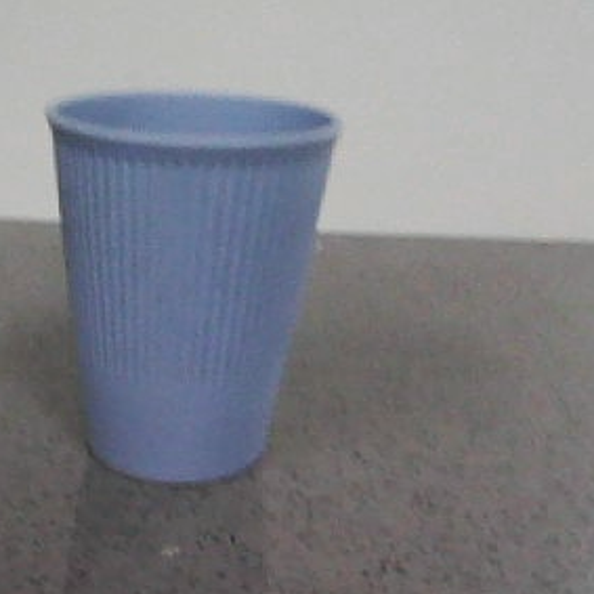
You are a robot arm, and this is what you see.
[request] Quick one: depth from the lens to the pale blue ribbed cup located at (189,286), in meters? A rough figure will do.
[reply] ~0.27 m
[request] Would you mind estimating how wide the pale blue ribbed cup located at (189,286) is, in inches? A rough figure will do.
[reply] ~3 in
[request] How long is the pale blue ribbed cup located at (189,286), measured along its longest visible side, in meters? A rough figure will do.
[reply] ~0.12 m
